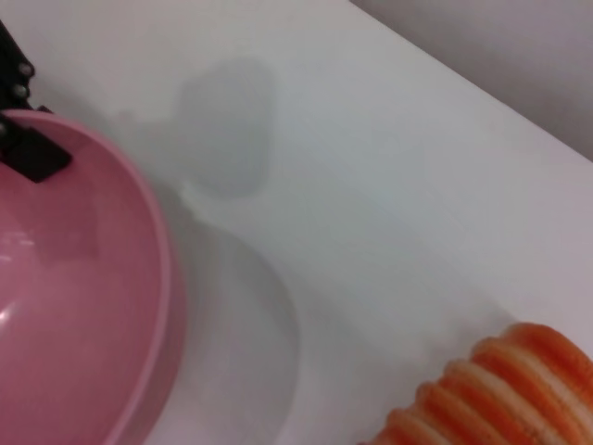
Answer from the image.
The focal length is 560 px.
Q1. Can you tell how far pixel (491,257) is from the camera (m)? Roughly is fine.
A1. 0.26 m

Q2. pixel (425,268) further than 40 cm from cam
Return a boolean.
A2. False

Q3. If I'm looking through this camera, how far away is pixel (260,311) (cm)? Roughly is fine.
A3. 24 cm

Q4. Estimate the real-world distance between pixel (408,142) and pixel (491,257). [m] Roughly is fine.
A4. 0.08 m

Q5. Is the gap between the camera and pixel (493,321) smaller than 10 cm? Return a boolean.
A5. False

